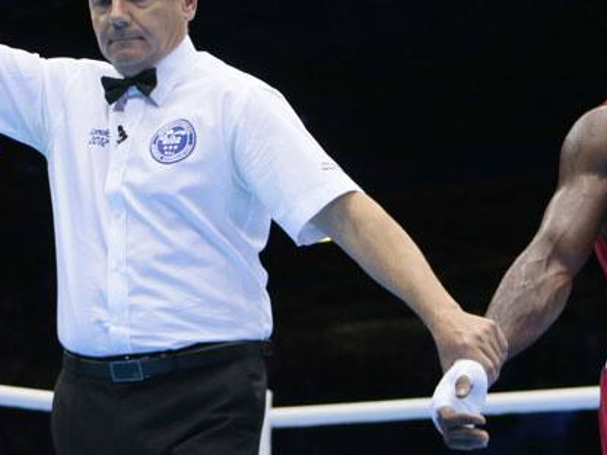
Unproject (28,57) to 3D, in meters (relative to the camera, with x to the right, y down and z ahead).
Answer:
(-0.47, -0.29, 3.01)

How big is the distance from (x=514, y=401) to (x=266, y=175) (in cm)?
136

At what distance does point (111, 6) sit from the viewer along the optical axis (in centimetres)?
284

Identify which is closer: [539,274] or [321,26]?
[539,274]

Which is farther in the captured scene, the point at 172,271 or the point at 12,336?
the point at 12,336

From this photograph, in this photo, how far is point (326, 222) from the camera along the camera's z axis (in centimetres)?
277

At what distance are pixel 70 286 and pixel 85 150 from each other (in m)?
0.23

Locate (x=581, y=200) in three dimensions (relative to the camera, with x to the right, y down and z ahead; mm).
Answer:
(469, -46, 3051)

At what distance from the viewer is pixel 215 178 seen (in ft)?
9.13

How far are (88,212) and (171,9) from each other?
14.1 inches

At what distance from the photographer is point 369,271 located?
108 inches

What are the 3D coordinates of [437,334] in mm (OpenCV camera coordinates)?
(192, 155, 2593)

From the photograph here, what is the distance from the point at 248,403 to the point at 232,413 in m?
0.04

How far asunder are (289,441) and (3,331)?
4853mm

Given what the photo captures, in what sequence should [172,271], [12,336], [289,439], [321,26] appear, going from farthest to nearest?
[12,336] → [289,439] → [321,26] → [172,271]

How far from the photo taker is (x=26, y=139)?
9.83 feet

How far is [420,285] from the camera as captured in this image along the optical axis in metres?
2.63

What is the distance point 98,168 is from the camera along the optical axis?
2.83 metres

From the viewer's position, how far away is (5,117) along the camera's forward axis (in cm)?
298

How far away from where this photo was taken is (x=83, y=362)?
2.75m

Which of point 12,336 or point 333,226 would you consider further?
point 12,336

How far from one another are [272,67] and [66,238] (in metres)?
8.62

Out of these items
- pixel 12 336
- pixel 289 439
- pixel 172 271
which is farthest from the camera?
pixel 12 336
